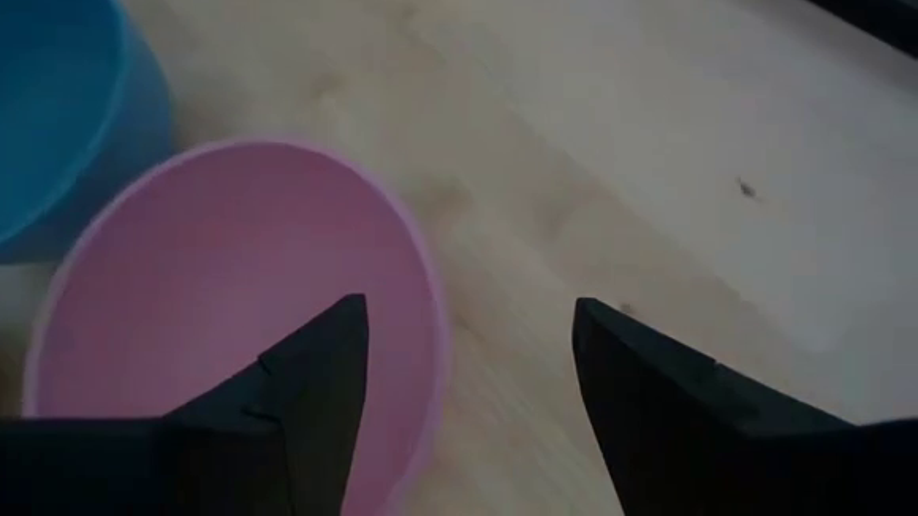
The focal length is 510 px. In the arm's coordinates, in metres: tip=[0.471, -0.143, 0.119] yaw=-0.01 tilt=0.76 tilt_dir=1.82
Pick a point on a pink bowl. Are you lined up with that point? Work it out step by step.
Pink bowl: pixel (255, 230)
Where the gripper would land if lowered straight down: (507, 374)
Gap right in the picture ≈ -0.102 m
Gap up in the picture ≈ 0.059 m
Picture right, in the arm's axes = (cos(yaw), sin(yaw)) = (cos(-0.01), sin(-0.01)) = (1.000, -0.010)
Picture up, in the arm's axes = (-sin(yaw), cos(yaw)) = (0.010, 1.000)
Move = gap right × picture right + gap up × picture up = -0.102 × (1.000, -0.010) + 0.059 × (0.010, 1.000) = (-0.101, 0.060) m
New position = tip + move = (0.471, -0.143) + (-0.101, 0.060) = (0.370, -0.083) m
Length of the move = √((-0.101)² + 0.060²) = 0.117 m
Lined up (within 0.02 m)? 0.117 ≥ 0.02, so no
